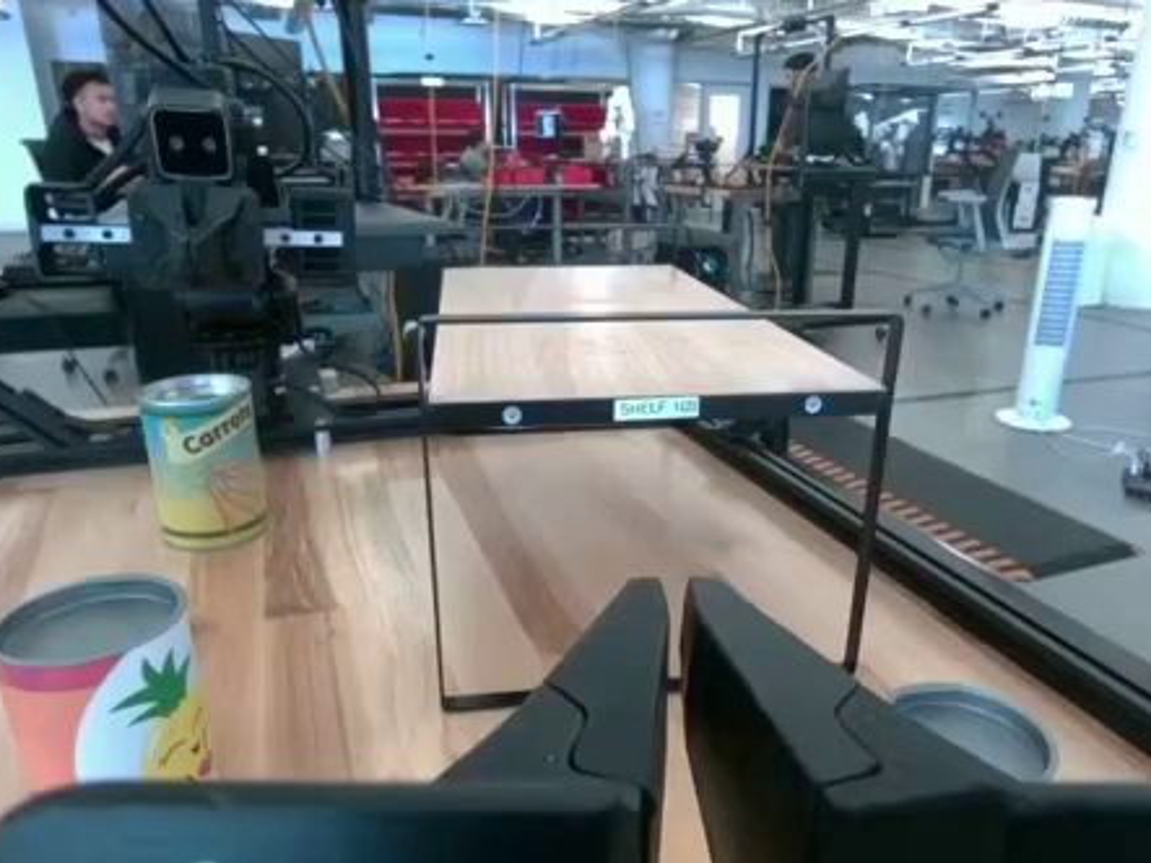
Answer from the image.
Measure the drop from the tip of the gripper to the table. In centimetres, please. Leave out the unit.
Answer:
18.8
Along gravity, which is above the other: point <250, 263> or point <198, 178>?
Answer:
point <198, 178>
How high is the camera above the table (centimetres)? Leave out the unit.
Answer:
24.5
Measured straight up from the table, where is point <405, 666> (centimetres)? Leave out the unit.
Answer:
0.0
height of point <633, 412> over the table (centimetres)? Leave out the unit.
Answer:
14.1
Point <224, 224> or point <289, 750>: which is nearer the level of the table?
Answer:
point <289, 750>
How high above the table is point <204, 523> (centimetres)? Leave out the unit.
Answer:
1.6
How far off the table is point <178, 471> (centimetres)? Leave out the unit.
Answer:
5.4
